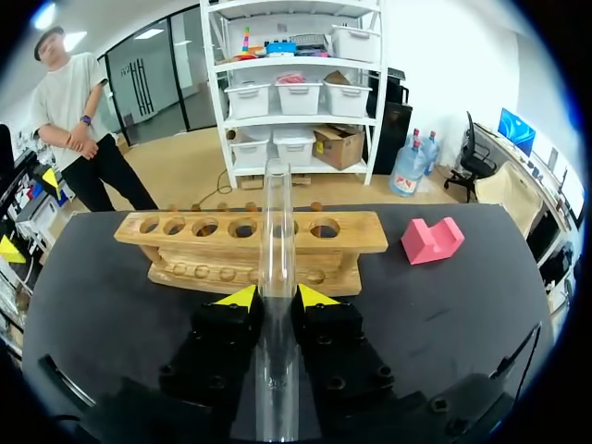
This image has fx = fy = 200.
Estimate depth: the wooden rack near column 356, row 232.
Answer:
0.13 m
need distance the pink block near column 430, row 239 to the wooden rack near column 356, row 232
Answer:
0.13 m
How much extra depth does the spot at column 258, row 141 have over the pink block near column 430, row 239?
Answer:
1.18 m
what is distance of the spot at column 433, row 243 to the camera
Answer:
0.17 m
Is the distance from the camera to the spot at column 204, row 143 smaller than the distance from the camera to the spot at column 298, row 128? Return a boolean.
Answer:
false
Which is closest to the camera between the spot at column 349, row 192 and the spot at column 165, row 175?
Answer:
the spot at column 349, row 192
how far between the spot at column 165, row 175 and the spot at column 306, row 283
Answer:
2.29 m
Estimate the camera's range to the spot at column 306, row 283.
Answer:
0.18 m
